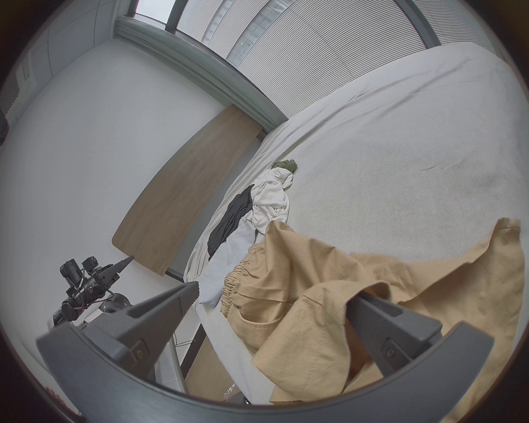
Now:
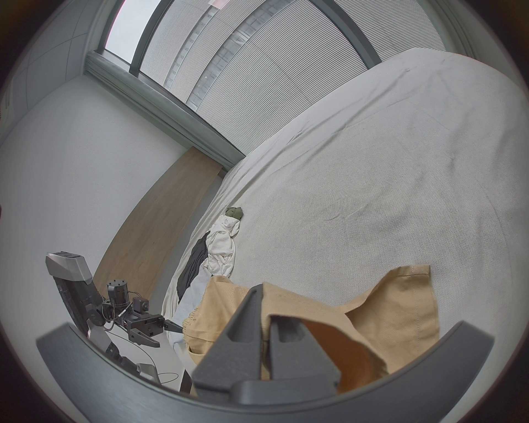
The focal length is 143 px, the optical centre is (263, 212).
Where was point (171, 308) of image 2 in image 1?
[198, 265]
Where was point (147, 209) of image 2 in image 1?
[182, 162]
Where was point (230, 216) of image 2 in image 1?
[282, 168]
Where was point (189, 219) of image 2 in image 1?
[224, 177]
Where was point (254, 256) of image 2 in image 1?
[319, 208]
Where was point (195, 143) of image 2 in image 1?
[236, 101]
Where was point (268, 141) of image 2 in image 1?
[319, 103]
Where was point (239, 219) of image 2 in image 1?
[292, 172]
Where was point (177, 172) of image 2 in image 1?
[216, 128]
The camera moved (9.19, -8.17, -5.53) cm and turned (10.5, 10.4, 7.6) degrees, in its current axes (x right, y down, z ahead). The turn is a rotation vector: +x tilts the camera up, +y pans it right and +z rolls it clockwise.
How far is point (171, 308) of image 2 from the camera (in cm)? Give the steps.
Match in image 1: (198, 265)
Lens distortion: too large to triangulate
Depth by eye ≈ 58.4 cm
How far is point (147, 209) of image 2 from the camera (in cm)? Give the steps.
Match in image 1: (182, 162)
Lens distortion: too large to triangulate
Depth by eye ≈ 86.3 cm
